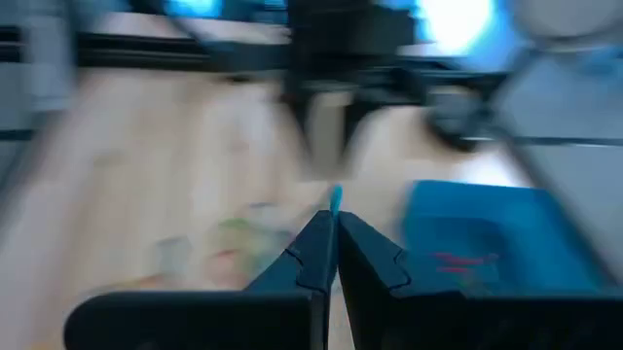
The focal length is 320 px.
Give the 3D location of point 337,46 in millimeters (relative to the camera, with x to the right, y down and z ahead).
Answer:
(19, -90, 223)

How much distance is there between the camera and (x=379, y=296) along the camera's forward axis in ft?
0.214

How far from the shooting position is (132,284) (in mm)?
325

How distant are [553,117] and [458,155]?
2241mm

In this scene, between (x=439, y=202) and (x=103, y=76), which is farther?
(x=103, y=76)

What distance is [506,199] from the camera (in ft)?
1.412

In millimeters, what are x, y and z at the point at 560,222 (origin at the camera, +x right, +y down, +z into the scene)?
(302, 59, 379)

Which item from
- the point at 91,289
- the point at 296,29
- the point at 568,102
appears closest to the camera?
the point at 296,29

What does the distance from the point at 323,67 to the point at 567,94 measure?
296.0cm

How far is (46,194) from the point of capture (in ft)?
1.219

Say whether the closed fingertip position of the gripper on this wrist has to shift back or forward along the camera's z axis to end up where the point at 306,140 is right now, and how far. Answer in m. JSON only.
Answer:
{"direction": "forward", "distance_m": 0.144}

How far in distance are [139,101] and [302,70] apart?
0.366 metres

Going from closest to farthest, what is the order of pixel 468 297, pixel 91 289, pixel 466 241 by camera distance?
1. pixel 468 297
2. pixel 91 289
3. pixel 466 241

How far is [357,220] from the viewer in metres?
0.097

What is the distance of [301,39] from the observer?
236 mm

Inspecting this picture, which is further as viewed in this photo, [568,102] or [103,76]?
[568,102]

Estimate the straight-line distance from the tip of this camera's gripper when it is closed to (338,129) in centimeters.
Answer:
15.9

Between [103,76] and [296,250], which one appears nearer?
[296,250]

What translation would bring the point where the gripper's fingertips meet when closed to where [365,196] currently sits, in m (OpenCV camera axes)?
(0.067, 0.014, 0.335)

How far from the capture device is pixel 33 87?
0.461 m

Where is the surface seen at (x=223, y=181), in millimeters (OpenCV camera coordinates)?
(-116, 10, 423)

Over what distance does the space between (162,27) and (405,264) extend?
68.1 centimetres

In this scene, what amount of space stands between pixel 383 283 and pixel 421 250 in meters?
0.371

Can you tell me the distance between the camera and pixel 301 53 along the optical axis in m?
0.237

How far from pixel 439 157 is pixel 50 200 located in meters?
0.539

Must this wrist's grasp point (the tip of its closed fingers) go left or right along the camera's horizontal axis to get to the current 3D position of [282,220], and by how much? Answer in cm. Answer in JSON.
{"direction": "left", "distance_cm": 4.5}

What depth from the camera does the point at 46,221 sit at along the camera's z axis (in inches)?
13.89
